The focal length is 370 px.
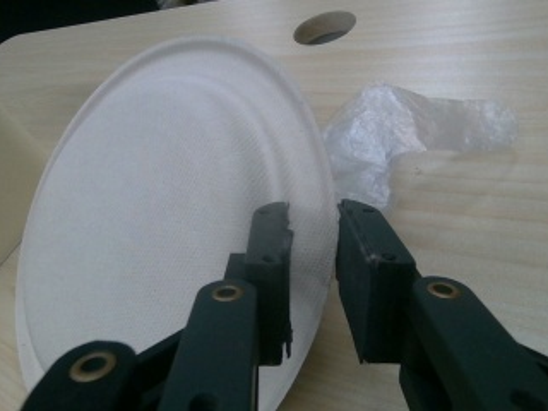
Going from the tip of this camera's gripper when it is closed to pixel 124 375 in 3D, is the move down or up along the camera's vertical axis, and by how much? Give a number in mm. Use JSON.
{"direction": "down", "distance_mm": 18}

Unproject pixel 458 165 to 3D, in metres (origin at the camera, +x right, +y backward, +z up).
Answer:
(0.086, -0.173, 0.019)

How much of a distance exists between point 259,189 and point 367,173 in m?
0.070

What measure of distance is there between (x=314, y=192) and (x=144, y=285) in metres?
0.059

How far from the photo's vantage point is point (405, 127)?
0.157 metres

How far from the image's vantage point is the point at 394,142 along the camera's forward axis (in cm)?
15.5

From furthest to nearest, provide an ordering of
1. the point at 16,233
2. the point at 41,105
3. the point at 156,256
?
1. the point at 41,105
2. the point at 16,233
3. the point at 156,256

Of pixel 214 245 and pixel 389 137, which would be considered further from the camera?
pixel 389 137

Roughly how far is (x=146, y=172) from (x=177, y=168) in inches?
0.65

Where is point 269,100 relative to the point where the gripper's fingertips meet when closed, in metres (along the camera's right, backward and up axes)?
(-0.012, 0.000, 0.038)

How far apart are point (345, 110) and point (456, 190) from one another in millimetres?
62

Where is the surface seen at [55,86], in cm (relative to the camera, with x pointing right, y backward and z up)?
(-23.0, -39.2, 12.5)

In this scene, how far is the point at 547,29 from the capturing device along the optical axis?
0.211 m

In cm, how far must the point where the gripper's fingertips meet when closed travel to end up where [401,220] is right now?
7.0

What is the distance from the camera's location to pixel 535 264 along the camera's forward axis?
0.444 feet

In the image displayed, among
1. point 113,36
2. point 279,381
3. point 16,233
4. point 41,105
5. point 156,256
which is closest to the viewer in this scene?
point 279,381

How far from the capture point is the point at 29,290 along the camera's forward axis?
0.159 meters

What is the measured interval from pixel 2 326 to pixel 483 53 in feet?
1.018

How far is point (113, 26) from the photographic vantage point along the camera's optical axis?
1.498 ft

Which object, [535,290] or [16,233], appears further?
[16,233]

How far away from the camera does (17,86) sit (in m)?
0.427

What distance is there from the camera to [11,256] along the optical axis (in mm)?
234

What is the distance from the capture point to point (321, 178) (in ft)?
0.315

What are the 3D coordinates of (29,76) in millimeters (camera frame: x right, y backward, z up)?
(-286, -437, 152)

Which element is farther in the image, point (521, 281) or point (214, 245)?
point (521, 281)

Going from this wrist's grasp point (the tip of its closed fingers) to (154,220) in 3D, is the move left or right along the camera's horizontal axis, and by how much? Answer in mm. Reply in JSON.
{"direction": "left", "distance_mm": 48}

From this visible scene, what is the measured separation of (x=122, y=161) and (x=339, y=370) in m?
0.111
